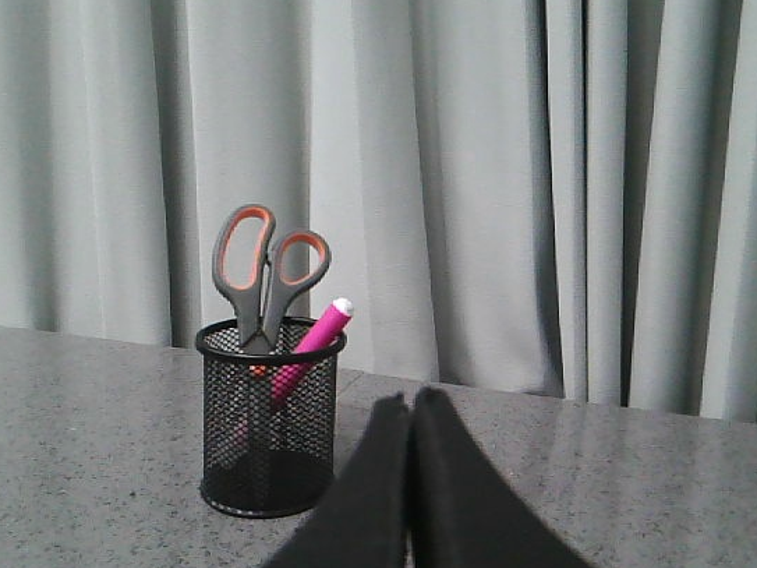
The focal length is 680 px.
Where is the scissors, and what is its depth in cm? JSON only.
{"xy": [258, 316], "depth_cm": 44.6}
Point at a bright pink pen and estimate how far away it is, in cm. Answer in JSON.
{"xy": [322, 332], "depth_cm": 42.7}
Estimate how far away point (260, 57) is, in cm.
64.8
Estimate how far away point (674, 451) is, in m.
0.501
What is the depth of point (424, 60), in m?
0.630
